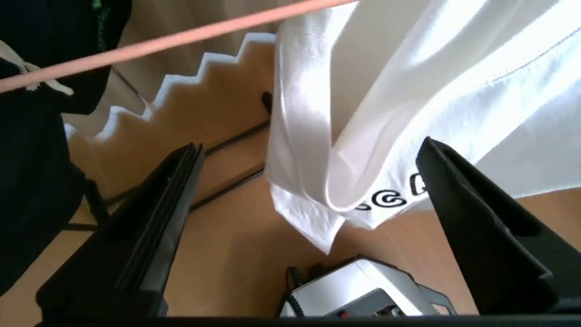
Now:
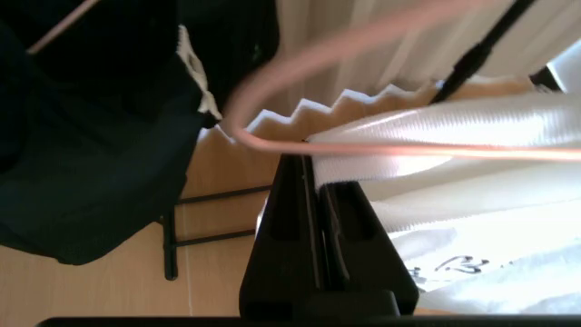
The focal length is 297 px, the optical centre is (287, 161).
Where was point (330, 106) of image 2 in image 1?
[236, 55]
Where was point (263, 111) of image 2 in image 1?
[166, 77]
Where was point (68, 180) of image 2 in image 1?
out of view
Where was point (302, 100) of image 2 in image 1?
[205, 54]
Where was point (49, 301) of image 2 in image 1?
out of view
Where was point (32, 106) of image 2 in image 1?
out of view
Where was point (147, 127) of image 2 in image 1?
out of view
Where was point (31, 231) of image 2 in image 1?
out of view
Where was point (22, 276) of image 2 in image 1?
out of view
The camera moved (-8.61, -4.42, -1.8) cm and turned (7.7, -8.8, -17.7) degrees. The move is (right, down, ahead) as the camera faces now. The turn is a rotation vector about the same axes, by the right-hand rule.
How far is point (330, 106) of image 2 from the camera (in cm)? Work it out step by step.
In image 1: (236, 55)
Lens distortion: small
Corrected for the turn = (236, 55) rotated by (-7.7, 8.8, 17.7) degrees = (310, 95)
Parallax in x = 310 - 330 = -20 px
Pixels from centre = 310 - 287 = 23 px
Depth = (focal length * move right - pixels from centre * move ahead) / parallax = (297 * (-8.61) - 23 * (-1.8)) / (-20) = (-2557.17 - (-41.4)) / (-20) = -2515.77 / (-20) = 125.8 cm
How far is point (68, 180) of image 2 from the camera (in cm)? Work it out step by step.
In image 1: out of view, so can't triangulate
Depth ~ 29.0 cm
